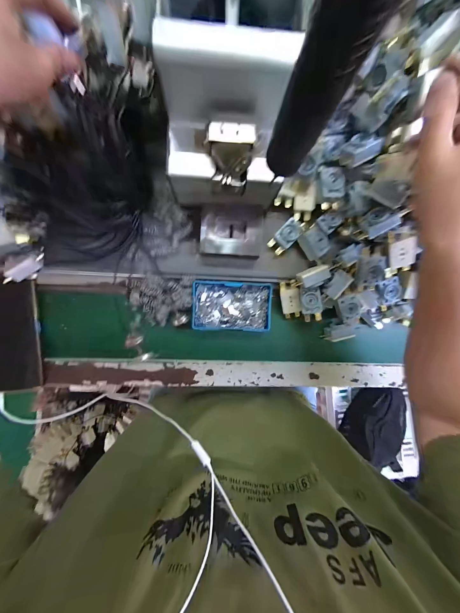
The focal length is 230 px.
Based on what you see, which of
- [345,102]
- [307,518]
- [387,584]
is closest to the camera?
[387,584]

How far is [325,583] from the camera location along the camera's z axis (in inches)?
6.50

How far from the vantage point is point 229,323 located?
1.133 ft

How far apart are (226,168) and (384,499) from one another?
376mm

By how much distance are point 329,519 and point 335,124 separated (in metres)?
0.42

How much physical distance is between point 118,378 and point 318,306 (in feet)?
1.04

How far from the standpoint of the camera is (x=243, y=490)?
243 millimetres

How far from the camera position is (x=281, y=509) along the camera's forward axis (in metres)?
0.22

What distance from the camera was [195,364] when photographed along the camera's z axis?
0.35 meters

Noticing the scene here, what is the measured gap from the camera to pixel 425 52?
0.23 metres

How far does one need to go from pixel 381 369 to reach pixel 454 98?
1.096 feet

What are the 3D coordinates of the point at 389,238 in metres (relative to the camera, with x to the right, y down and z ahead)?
(0.199, -0.085, 0.284)

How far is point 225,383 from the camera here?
35.6 centimetres

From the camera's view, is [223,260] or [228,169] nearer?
[228,169]

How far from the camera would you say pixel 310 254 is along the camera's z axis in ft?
1.03

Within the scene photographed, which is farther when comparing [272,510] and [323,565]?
[272,510]

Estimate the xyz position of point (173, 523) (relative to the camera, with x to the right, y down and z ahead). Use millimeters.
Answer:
(-49, 186, 195)

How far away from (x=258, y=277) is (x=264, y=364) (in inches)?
5.43

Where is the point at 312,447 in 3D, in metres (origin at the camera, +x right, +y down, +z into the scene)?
(0.109, 0.187, 0.301)

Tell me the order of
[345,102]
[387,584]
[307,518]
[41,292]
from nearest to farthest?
[387,584] < [307,518] < [345,102] < [41,292]

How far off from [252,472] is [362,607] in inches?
5.81

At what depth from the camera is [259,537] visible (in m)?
0.19

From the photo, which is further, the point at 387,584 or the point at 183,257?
the point at 183,257
